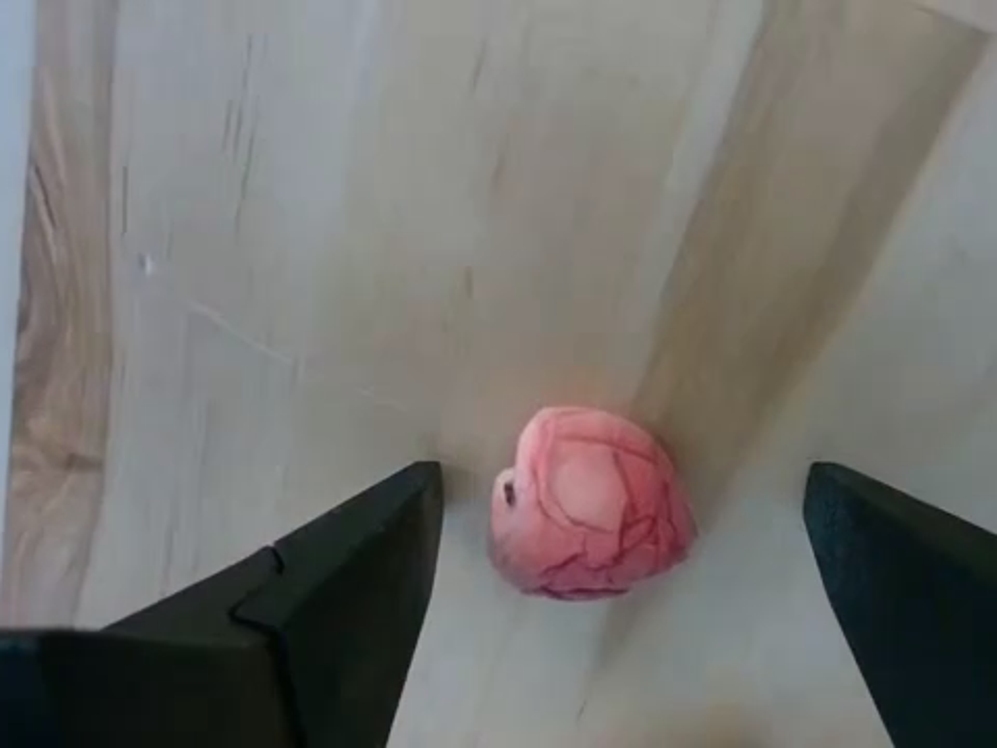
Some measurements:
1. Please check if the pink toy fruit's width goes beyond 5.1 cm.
No
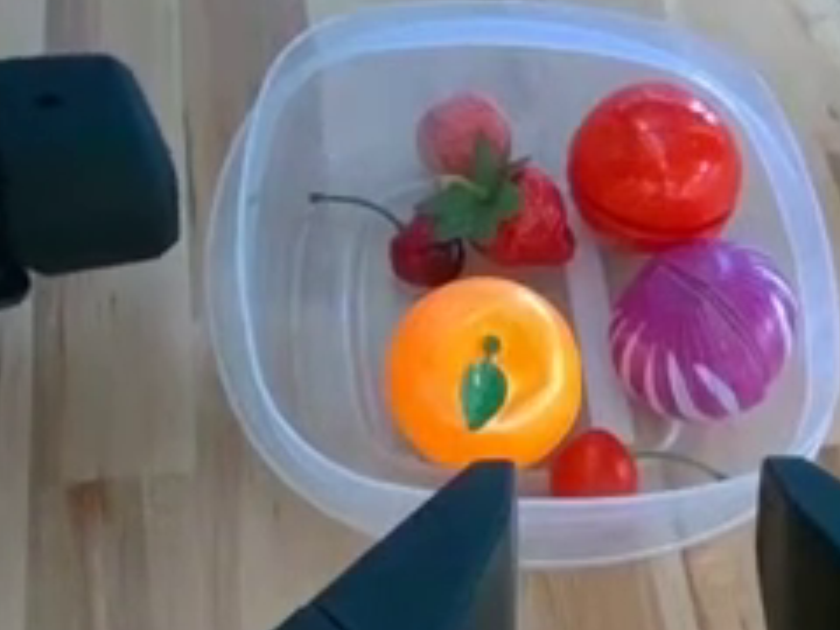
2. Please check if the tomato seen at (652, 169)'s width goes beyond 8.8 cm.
No
